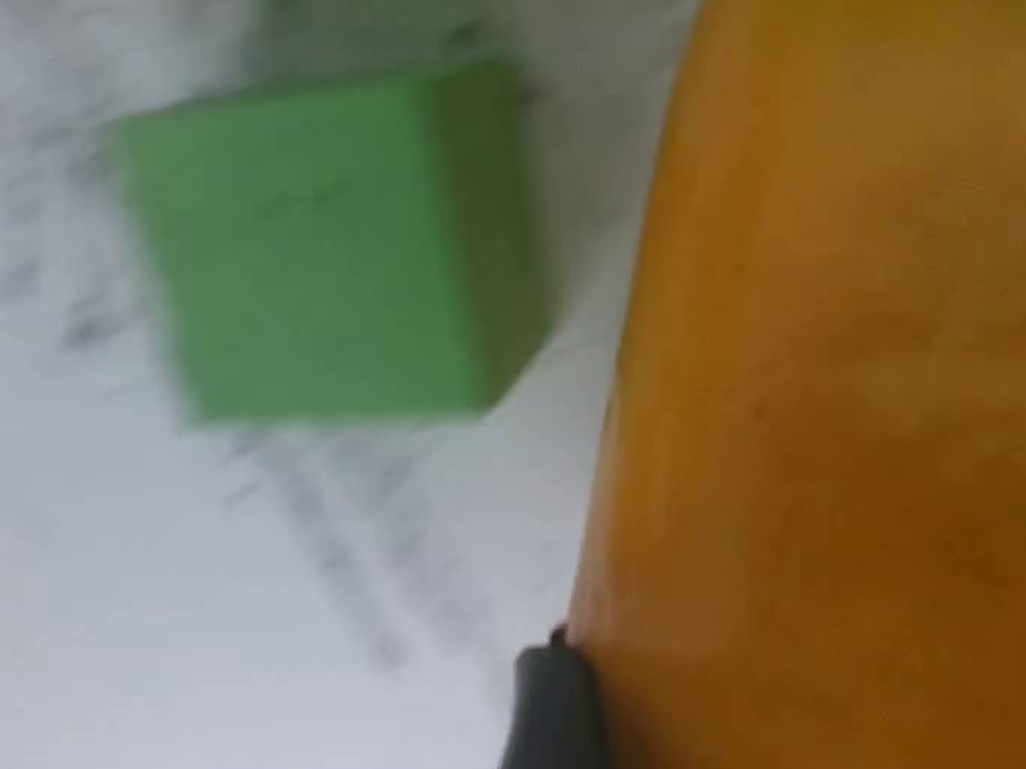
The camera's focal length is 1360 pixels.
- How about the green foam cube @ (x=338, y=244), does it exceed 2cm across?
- Yes
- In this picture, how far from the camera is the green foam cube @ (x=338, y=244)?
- 0.134m
